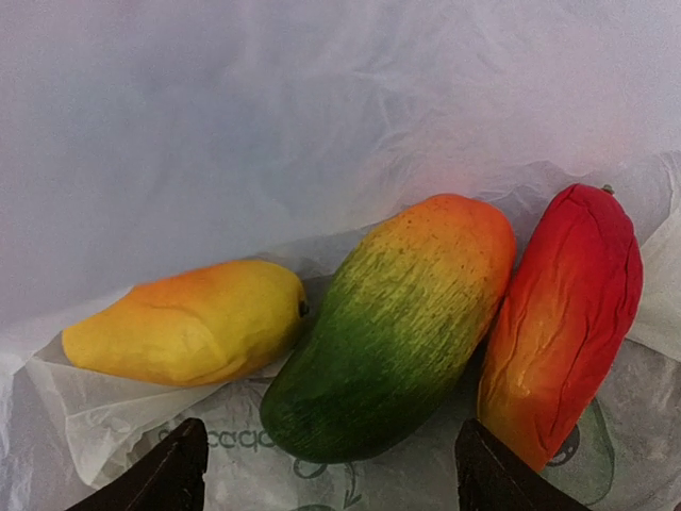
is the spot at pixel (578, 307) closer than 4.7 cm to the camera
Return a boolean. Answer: False
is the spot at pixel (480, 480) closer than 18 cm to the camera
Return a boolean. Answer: True
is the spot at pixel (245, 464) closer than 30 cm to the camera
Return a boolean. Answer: True
